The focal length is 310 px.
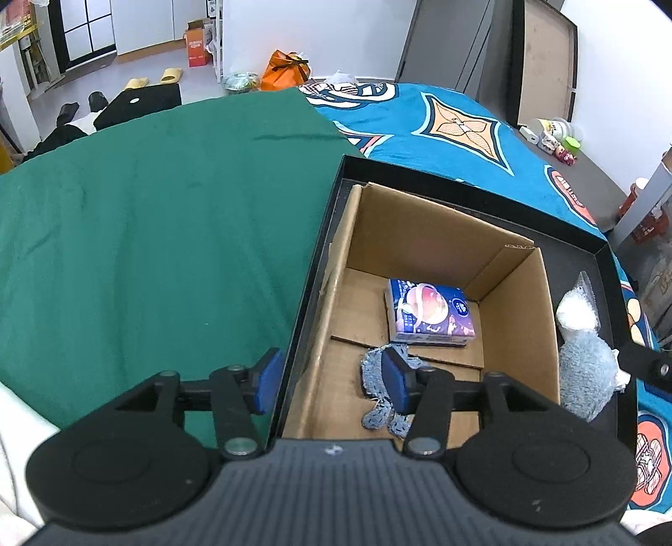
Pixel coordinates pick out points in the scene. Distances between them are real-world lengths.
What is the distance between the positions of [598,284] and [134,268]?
1.757 feet

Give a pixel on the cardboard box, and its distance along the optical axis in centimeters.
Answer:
(542, 318), 16.7 centimeters

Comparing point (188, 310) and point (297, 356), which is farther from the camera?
point (188, 310)

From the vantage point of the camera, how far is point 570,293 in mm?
252

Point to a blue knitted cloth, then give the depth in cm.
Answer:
(371, 369), 20.3 cm

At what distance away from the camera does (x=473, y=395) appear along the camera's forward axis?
0.286 feet

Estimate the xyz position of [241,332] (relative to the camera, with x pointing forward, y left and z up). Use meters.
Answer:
(0.230, 0.069, -0.040)

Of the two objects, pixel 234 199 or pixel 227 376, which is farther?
pixel 234 199

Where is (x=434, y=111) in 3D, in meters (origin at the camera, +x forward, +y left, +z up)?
(0.462, -0.176, 0.289)

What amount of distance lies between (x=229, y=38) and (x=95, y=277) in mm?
1280

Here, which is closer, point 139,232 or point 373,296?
point 373,296

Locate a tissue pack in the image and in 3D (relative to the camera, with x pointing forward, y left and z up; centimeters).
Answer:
[428, 311], at (21.8, -6.9, -2.3)

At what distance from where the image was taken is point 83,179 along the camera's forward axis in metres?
0.303

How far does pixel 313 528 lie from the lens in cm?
3.8

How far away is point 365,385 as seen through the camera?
200 mm

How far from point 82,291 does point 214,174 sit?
193mm

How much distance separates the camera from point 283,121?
393 millimetres

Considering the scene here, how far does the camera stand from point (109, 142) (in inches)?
13.49

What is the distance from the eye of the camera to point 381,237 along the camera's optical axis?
8.66 inches

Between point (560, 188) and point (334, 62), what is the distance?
47.67 inches
